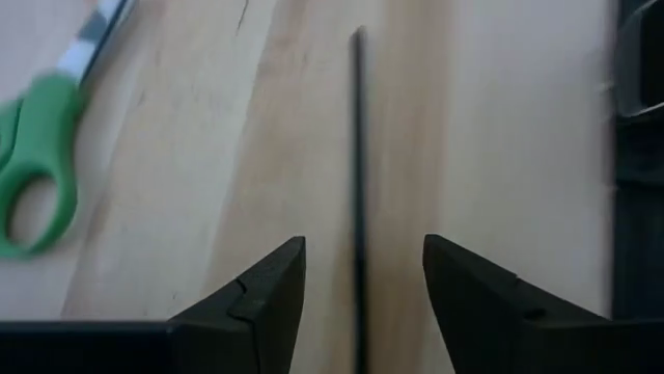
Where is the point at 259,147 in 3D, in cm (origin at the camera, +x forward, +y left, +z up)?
(12.8, 2.8, 1.6)

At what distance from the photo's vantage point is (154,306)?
11.6 cm

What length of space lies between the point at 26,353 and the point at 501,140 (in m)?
0.141

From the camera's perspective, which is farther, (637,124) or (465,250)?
(637,124)

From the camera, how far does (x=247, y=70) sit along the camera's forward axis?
13.4 centimetres

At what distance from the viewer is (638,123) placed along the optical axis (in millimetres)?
119

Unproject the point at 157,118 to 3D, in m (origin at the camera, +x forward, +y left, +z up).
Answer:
(0.129, 0.069, 0.027)

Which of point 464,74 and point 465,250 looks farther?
point 464,74

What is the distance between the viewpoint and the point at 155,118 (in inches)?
5.07

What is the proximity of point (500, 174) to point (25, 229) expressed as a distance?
176 mm

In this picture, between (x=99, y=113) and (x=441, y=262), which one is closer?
(x=441, y=262)

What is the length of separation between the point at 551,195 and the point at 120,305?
0.162m

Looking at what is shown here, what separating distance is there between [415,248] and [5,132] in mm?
155

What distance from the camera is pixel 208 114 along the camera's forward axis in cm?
13.0

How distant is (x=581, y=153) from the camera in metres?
0.130

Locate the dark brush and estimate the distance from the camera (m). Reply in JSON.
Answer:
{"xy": [357, 156], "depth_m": 0.128}

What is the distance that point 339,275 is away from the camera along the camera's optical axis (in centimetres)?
11.9

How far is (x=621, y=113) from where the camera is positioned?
0.124 metres
